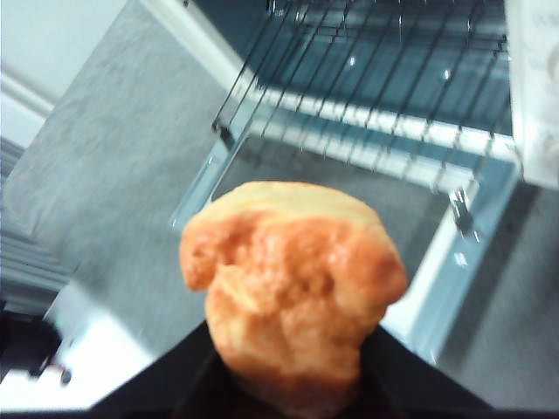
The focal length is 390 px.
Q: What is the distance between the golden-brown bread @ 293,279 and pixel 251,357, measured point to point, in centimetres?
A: About 1.7 centimetres.
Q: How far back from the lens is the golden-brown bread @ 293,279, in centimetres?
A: About 7.5 centimetres.
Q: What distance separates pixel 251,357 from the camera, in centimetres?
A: About 7.5 centimetres.
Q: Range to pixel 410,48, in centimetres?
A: About 39.2 centimetres.
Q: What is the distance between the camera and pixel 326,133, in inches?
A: About 15.6 inches.
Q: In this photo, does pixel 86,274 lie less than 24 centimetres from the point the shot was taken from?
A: No.
